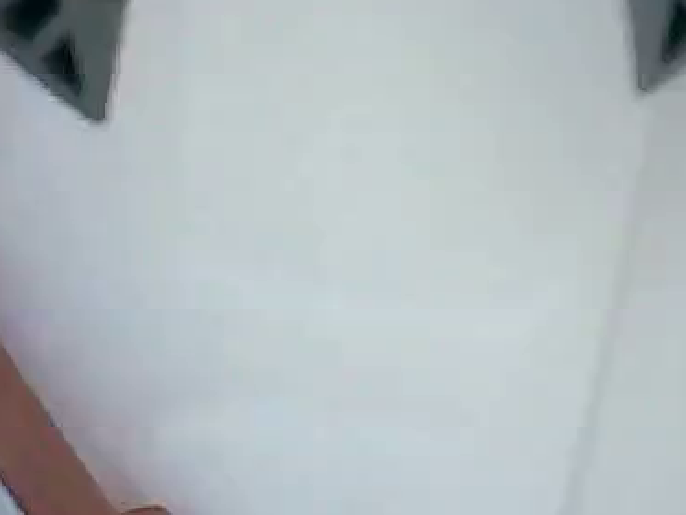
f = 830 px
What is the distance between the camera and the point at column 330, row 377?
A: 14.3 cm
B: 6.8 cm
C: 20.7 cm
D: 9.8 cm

C: 20.7 cm

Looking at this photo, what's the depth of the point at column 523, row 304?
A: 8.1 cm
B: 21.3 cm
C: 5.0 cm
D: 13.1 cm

B: 21.3 cm

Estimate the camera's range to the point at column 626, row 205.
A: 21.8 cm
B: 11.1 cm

A: 21.8 cm

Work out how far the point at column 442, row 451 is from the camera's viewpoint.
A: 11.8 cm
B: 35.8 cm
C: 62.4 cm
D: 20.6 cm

D: 20.6 cm

